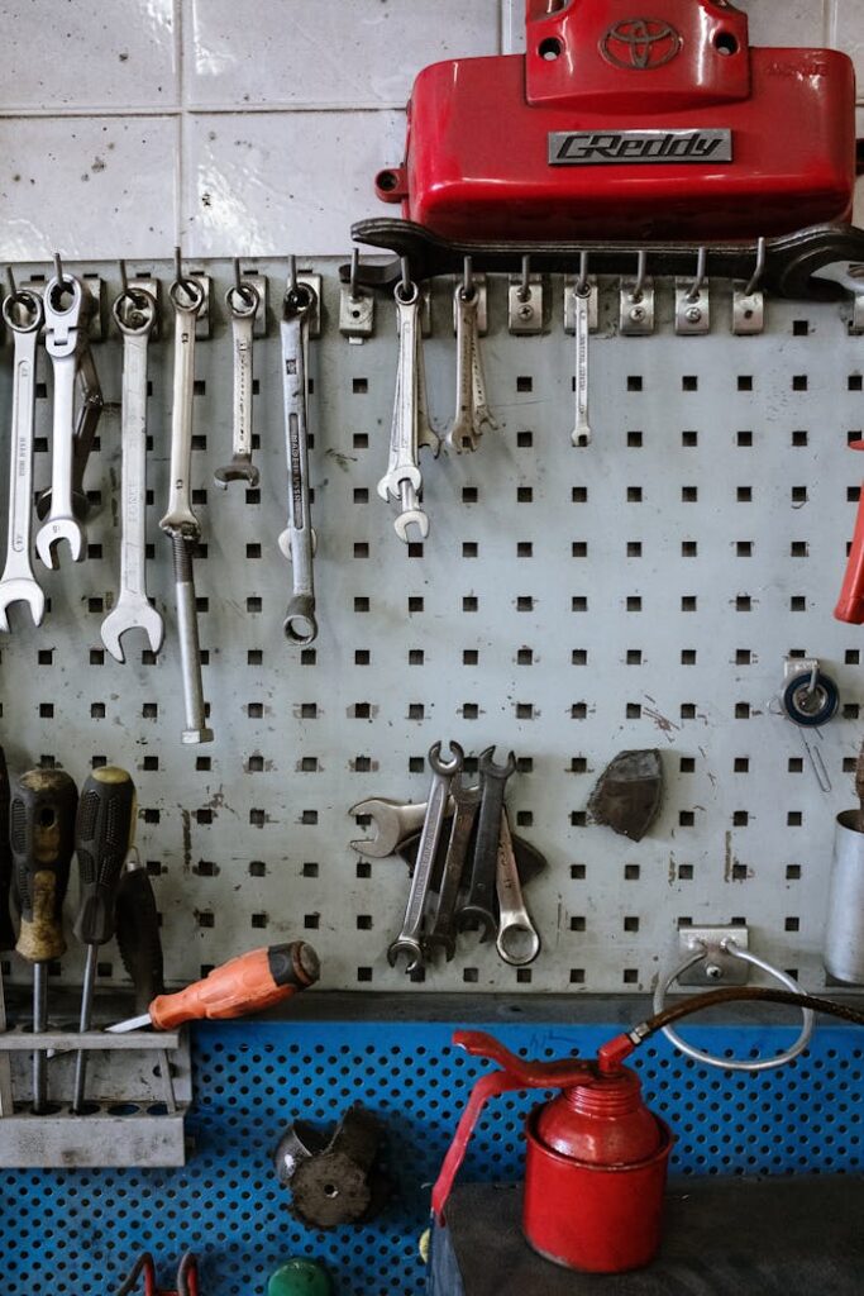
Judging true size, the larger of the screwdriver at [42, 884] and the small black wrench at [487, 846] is the screwdriver.
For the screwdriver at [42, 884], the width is 3 centimeters.
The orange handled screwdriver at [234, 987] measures 4 centimeters across.
